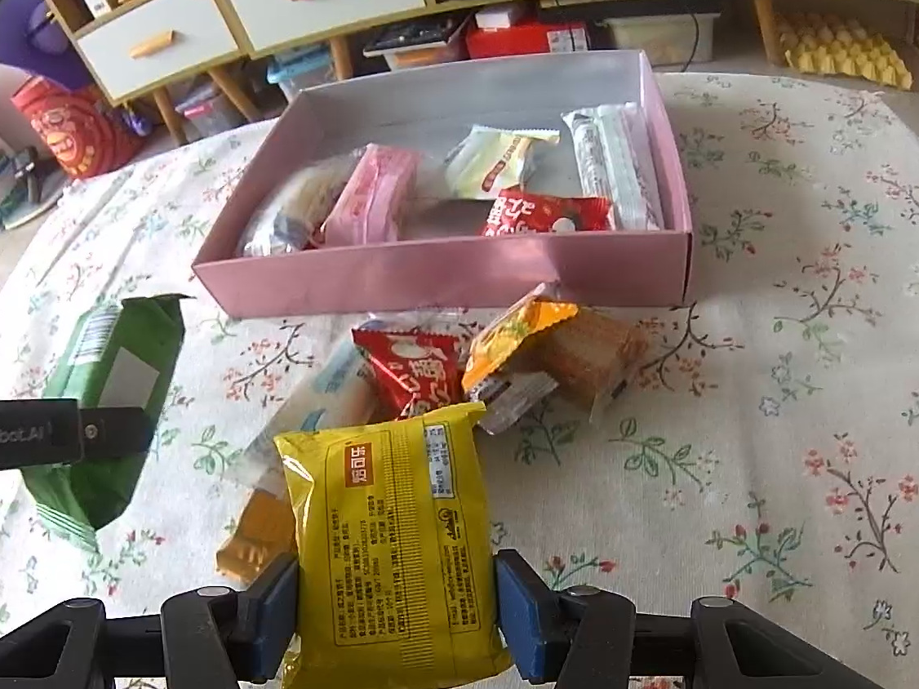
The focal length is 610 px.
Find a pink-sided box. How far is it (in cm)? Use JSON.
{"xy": [421, 109], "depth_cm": 40.6}
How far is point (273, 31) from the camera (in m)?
1.012
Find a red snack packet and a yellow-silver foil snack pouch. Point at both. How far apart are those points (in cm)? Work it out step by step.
Red snack packet: at (517, 213), depth ~ 27.6 cm
Yellow-silver foil snack pouch: at (389, 504), depth ~ 13.9 cm
Gap across the image ~ 13.1 cm
Depth gap = 27.6 - 13.9 = 13.7 cm
Distance = sqrt(gap across the image**2 + depth gap**2) = sqrt(13.1**2 + 13.7**2) = 19.0 cm
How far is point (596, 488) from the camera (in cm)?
22.8
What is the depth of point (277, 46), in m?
1.047
